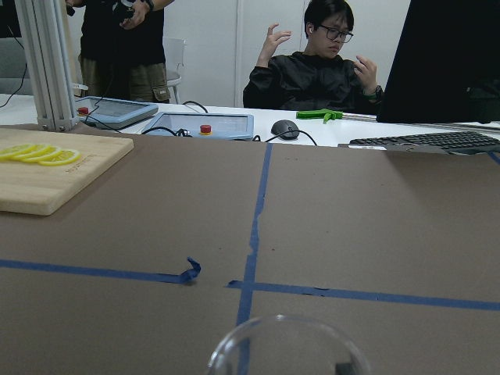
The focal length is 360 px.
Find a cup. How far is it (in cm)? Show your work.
Position in the image: (276, 344)
Edges: (218, 344), (354, 344)
Size in the image = 354 − 218 = 136 px
Actual size ≈ 10.0 cm
Depth = focal length × actual size ÷ size in the image = 360 × 10.0 ÷ 136 = 26.5 cm
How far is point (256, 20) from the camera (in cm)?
235.6
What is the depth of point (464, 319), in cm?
29.9
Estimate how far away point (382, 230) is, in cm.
42.1
